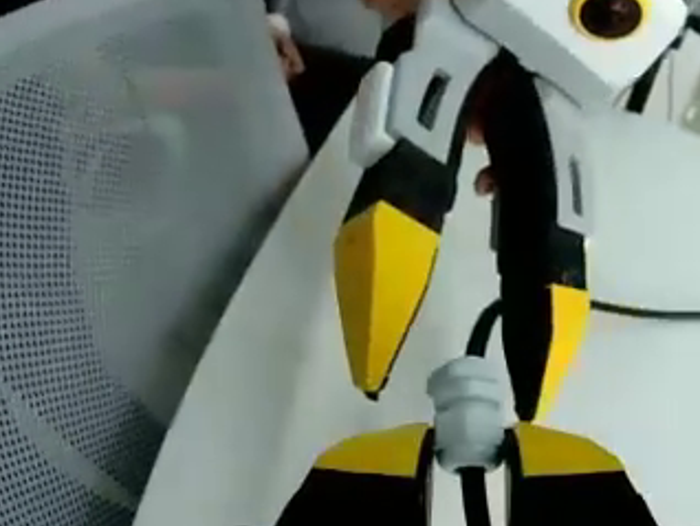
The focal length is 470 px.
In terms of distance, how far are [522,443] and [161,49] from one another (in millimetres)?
268

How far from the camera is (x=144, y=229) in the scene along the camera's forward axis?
0.24 metres

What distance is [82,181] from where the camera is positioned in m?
0.20

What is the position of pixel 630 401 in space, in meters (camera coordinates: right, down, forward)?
(0.152, 0.084, 0.221)

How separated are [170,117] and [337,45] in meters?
1.17

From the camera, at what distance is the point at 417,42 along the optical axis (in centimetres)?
14.4

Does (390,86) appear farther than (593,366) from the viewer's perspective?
No

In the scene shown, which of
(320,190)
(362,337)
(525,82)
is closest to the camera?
(362,337)

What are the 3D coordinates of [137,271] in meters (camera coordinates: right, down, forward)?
(-0.113, 0.008, 0.230)

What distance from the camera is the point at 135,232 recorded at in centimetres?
23.1

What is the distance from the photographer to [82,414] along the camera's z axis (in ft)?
0.61

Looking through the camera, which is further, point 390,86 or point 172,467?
point 172,467

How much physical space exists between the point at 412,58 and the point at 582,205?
82mm

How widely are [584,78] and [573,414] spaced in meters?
0.17

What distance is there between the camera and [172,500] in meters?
0.17

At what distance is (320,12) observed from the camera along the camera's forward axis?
1230mm

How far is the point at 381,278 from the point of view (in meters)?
0.12

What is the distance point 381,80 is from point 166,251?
0.544ft

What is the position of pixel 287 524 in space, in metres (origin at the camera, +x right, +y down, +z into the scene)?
(-0.012, 0.044, 0.069)

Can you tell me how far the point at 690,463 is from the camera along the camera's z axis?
188mm

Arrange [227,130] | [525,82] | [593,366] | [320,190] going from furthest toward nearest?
[320,190]
[227,130]
[593,366]
[525,82]

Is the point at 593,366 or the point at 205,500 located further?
the point at 593,366

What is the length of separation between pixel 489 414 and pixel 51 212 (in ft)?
0.66
